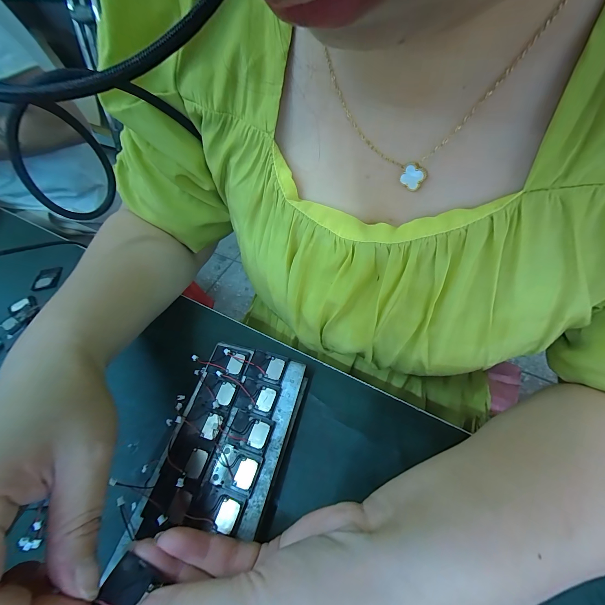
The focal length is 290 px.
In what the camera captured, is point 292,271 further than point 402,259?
Yes

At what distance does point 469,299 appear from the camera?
162 millimetres

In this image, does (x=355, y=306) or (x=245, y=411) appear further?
(x=245, y=411)

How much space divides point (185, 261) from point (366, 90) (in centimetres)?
22.6

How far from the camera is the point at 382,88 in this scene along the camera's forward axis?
0.146 m

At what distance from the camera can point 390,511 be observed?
0.437 ft

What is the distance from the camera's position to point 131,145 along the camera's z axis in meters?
0.232

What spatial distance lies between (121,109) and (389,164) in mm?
166

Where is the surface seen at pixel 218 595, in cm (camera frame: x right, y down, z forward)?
(-3.1, 10.8, 10.7)

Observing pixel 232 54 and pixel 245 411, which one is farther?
pixel 245 411

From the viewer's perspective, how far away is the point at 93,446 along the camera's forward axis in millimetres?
133

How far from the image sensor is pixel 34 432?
0.120 m

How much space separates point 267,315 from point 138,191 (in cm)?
20.6

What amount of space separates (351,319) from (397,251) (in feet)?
0.186

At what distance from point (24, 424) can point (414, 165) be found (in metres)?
0.222

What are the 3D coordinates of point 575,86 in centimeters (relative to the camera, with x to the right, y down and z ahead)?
(10.3, -8.2, 11.0)

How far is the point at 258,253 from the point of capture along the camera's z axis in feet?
0.709

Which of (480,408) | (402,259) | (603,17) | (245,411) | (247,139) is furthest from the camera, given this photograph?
(480,408)

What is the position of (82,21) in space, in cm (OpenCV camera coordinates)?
(-66.3, -84.8, 87.6)

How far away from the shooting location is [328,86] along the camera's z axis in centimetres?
16.2

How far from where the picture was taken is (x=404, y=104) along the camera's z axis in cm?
14.6

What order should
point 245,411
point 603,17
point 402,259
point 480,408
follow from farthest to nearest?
point 480,408 > point 245,411 > point 402,259 > point 603,17

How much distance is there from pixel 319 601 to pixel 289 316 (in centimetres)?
15.1
